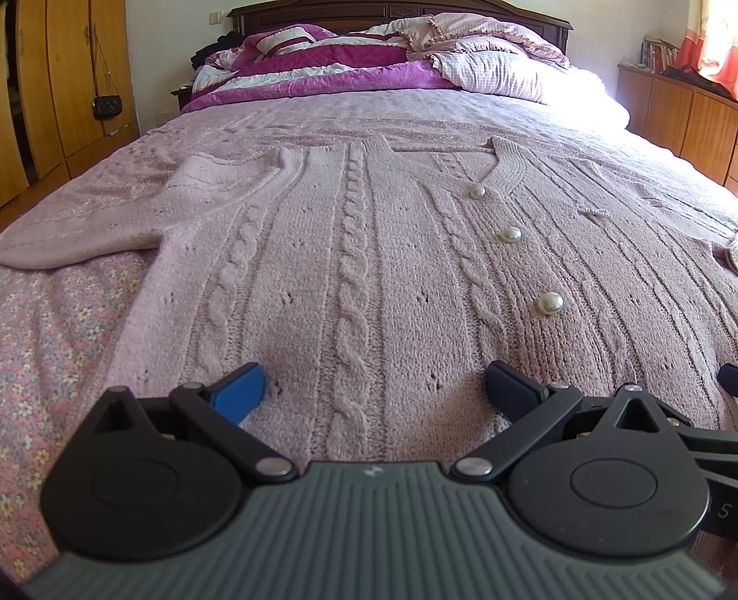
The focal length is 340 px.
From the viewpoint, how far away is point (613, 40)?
4.825ft

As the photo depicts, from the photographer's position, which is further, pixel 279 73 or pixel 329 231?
pixel 279 73

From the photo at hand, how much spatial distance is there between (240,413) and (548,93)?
1452 millimetres

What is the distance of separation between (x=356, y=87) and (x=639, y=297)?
1.145 m

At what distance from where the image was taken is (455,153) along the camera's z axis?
378mm

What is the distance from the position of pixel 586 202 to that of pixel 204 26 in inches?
96.93

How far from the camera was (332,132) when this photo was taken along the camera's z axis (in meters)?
0.499

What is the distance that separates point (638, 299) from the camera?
6.96 inches

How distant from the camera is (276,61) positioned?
139.4 centimetres

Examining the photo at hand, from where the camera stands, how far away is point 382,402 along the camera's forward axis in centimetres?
12.9

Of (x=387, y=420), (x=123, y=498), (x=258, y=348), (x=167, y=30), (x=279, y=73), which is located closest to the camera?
(x=123, y=498)

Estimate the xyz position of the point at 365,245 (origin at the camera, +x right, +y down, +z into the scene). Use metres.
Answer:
(-0.006, -0.024, 0.212)

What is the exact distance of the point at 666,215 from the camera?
0.942 ft

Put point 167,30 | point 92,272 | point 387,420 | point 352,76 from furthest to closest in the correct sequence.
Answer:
point 167,30 → point 352,76 → point 92,272 → point 387,420

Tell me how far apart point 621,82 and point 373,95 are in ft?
6.691

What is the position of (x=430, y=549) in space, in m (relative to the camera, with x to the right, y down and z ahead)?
(0.009, 0.041, 0.041)

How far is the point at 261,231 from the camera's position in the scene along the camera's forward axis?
0.228 m

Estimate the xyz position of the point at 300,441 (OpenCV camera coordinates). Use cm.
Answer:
(-2.8, 5.9, 11.7)

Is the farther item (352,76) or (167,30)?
(167,30)

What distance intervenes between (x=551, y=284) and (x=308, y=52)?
1.692 meters

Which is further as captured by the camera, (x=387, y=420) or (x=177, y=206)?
(x=177, y=206)

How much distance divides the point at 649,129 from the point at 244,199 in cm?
233.4

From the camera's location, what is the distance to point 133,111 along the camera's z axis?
183.0cm
